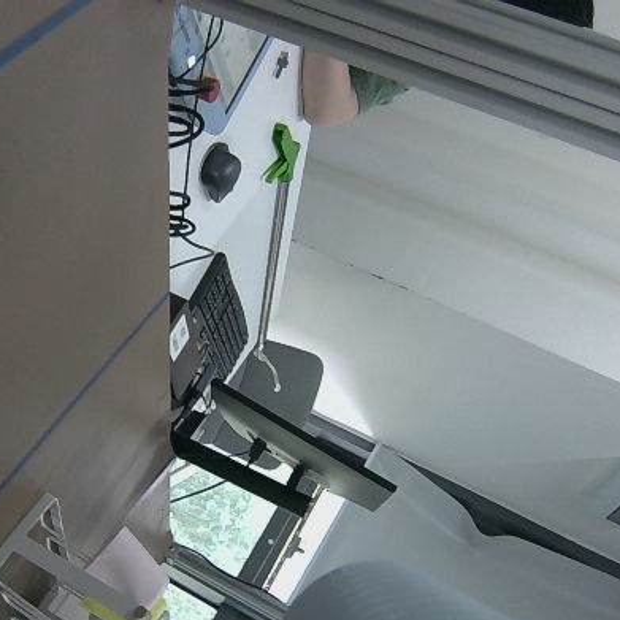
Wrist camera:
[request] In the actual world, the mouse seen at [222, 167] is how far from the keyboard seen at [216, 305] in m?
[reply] 0.33 meters.
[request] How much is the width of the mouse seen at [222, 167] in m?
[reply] 0.06 meters.
